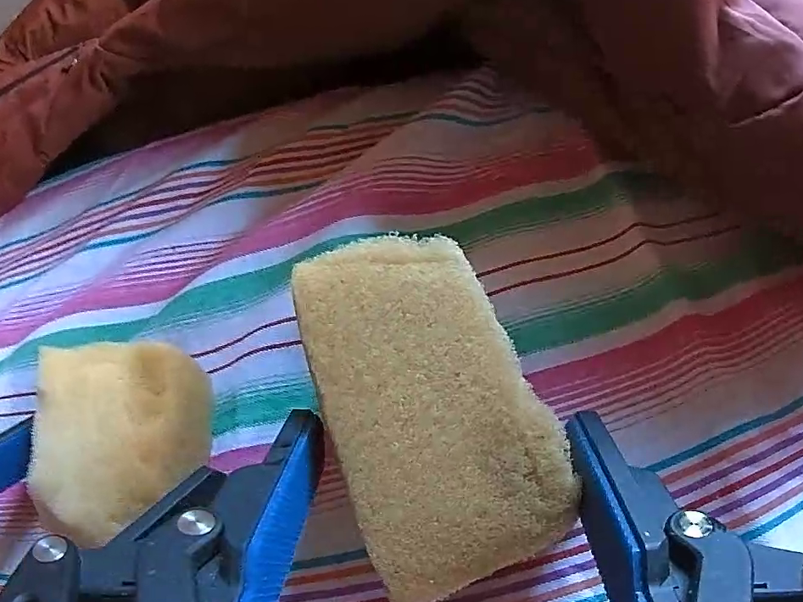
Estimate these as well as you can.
To grasp the pale sponge block at (454, 460), the gripper must open about 0.042 m.
In the depth comparison of the pale sponge block at (454, 460) and the sheet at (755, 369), the closer one is the pale sponge block.
A straight line from the pale sponge block at (454, 460) to the sheet at (755, 369) would be 0.106 m long.
